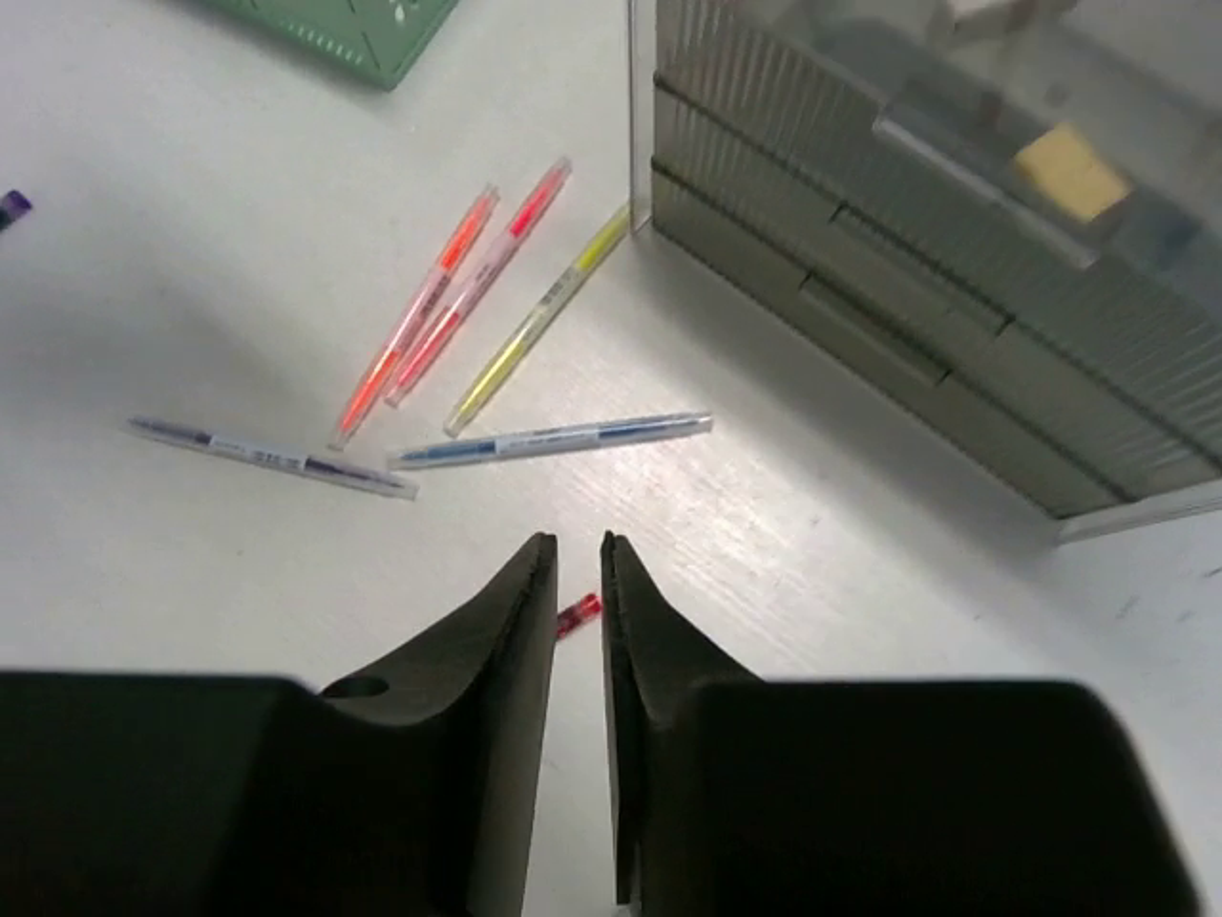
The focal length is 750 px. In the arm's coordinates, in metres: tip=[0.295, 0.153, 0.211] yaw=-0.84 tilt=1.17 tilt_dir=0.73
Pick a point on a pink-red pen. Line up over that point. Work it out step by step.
Pink-red pen: pixel (430, 342)
Going straight down, the gripper lands at: (596, 629)
Gap right in the image ≈ -0.082 m
Gap up in the image ≈ 0.134 m
Image right, in the arm's axes = (cos(yaw), sin(yaw)) = (cos(-0.84), sin(-0.84)) = (0.667, -0.745)
Image up, in the arm's axes = (-sin(yaw), cos(yaw)) = (0.745, 0.667)
Move = gap right × image right + gap up × image up = -0.082 × (0.667, -0.745) + 0.134 × (0.745, 0.667) = (0.045, 0.150) m
Goal = tip + move = (0.295, 0.153) + (0.045, 0.150) = (0.340, 0.303) m
Length of the move = √(0.045² + 0.150²) = 0.157 m
Lined up to begin with (within 0.02 m)? 0.157 ≥ 0.02, so no
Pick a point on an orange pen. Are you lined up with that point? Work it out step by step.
Orange pen: pixel (379, 373)
Going straight down, the gripper lands at: (596, 629)
Gap right in the image ≈ -0.106 m
Gap up in the image ≈ 0.120 m
Image right, in the arm's axes = (cos(yaw), sin(yaw)) = (cos(-0.84), sin(-0.84)) = (0.667, -0.745)
Image up, in the arm's axes = (-sin(yaw), cos(yaw)) = (0.745, 0.667)
Move = gap right × image right + gap up × image up = -0.106 × (0.667, -0.745) + 0.120 × (0.745, 0.667) = (0.019, 0.159) m
Goal = tip + move = (0.295, 0.153) + (0.019, 0.159) = (0.314, 0.312) m
Length of the move = √(0.019² + 0.159²) = 0.160 m
Lined up (within 0.02 m)? 0.160 ≥ 0.02, so no
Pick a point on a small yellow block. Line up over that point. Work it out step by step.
Small yellow block: pixel (1058, 163)
Going straight down, the gripper lands at: (596, 629)
Gap right in the image ≈ 0.151 m
Gap up in the image ≈ 0.139 m
Image right, in the arm's axes = (cos(yaw), sin(yaw)) = (cos(-0.84), sin(-0.84)) = (0.667, -0.745)
Image up, in the arm's axes = (-sin(yaw), cos(yaw)) = (0.745, 0.667)
Move = gap right × image right + gap up × image up = 0.151 × (0.667, -0.745) + 0.139 × (0.745, 0.667) = (0.204, -0.020) m
Goal = tip + move = (0.295, 0.153) + (0.204, -0.020) = (0.499, 0.133) m
Length of the move = √(0.204² + (-0.020)²) = 0.205 m
Lined up to begin with (within 0.02 m)? 0.205 ≥ 0.02, so no
